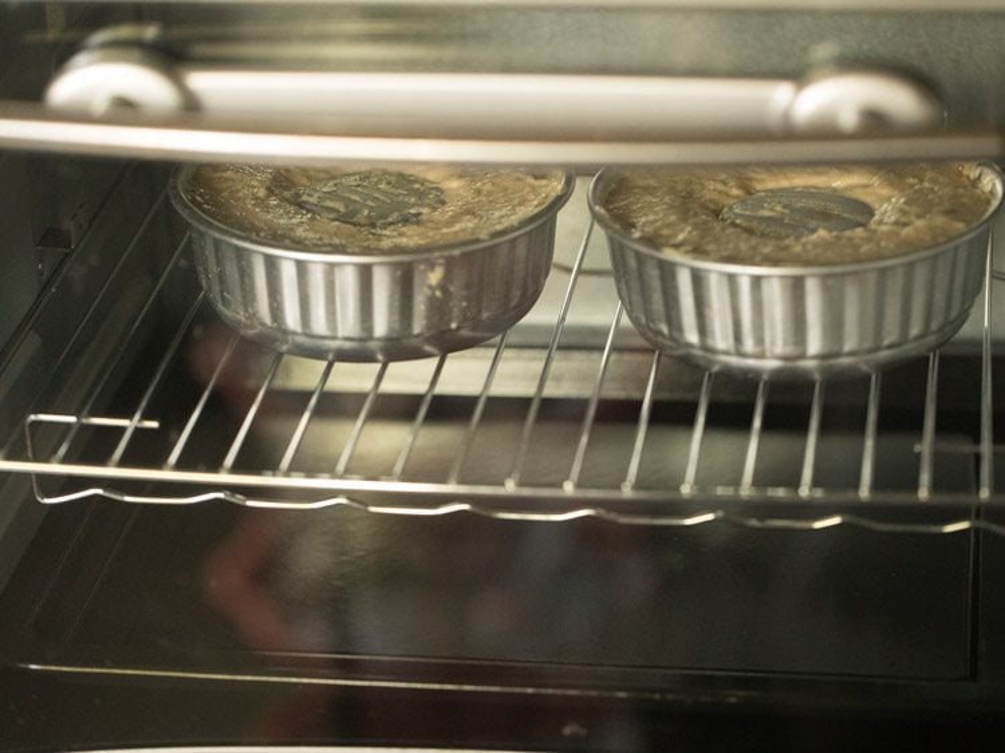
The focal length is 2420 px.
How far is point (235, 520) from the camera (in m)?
1.205
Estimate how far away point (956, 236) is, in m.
1.070
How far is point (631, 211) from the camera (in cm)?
113.3
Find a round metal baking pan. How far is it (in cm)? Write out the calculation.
Pixel: (371, 287)
Opposite edges: (203, 283), (540, 291)
Apparent size = sqrt((540 - 203)**2 + (291 - 283)**2) = 337 px
True size ~ 15.5 cm
Depth = focal length * true size / apparent size = 2420 * 15.5 / 337 = 111.3 cm
